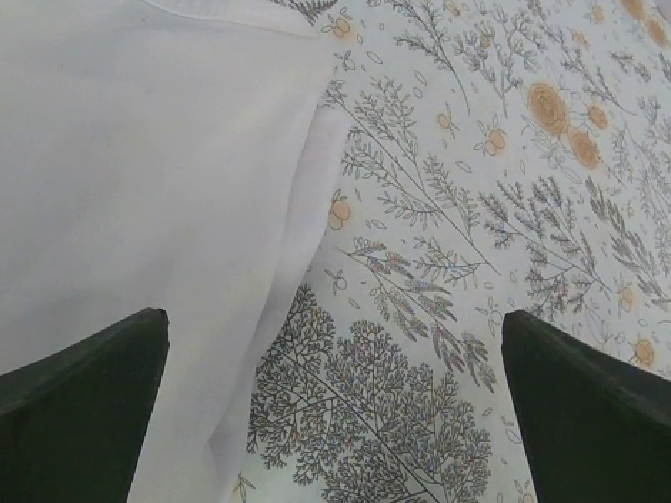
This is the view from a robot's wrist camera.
Tell which is farther away: the surface at 287,199 or the surface at 383,32.
The farther one is the surface at 383,32.
Can you see the white sheet?
yes
Tell me how far it is between the surface at 120,112 and the surface at 26,245. A rough figure will do.
roughly 6 centimetres
